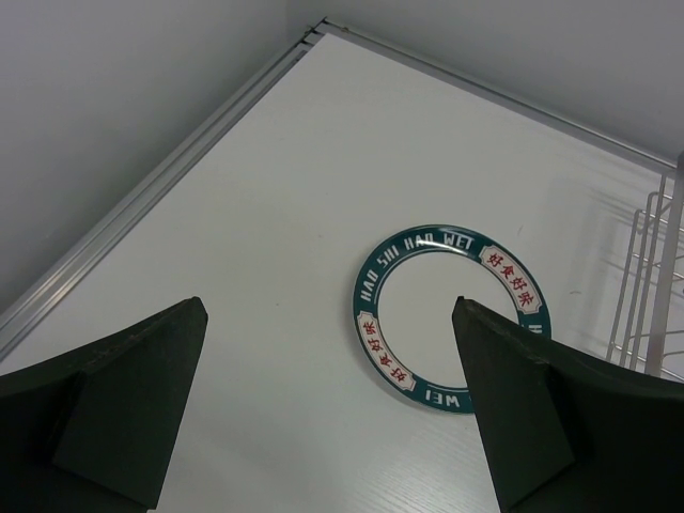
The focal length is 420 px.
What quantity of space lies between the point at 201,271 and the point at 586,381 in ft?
1.196

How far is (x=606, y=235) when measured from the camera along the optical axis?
45.5 cm

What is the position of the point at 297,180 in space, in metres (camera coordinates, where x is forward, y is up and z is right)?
(0.455, 0.084, -0.052)

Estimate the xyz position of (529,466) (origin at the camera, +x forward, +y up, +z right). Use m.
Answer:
(0.093, -0.047, 0.041)

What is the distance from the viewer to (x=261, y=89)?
0.531 m

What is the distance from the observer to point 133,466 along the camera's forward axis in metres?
0.100

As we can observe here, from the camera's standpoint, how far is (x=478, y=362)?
12.6 cm

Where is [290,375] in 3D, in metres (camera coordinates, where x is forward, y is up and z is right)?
(0.351, -0.099, -0.047)

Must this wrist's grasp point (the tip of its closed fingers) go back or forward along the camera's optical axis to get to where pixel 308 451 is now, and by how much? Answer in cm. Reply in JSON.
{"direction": "forward", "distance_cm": 17.4}

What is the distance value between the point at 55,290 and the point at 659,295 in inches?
19.84

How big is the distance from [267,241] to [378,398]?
18.2 cm

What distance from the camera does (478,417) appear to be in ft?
0.420

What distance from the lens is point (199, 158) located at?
462mm

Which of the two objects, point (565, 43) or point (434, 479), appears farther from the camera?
point (565, 43)

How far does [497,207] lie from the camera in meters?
0.460

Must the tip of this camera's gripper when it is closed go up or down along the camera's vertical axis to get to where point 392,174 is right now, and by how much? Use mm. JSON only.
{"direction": "up", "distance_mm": 111}

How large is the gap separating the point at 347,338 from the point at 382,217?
0.137 metres

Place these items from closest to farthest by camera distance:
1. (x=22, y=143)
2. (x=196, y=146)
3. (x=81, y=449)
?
(x=81, y=449) < (x=22, y=143) < (x=196, y=146)

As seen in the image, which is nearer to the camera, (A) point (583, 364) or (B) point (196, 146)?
(A) point (583, 364)

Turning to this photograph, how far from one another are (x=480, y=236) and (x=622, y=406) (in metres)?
0.373

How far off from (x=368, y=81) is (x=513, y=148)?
0.204m

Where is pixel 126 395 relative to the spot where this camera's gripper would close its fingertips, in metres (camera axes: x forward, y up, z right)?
(-0.052, -0.014, -0.045)

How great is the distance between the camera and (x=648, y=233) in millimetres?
461

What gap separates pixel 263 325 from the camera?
0.371 m

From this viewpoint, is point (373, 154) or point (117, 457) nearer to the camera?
point (117, 457)

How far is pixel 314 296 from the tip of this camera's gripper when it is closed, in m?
0.242

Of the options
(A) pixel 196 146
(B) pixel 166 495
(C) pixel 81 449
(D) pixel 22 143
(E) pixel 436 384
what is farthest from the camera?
(A) pixel 196 146
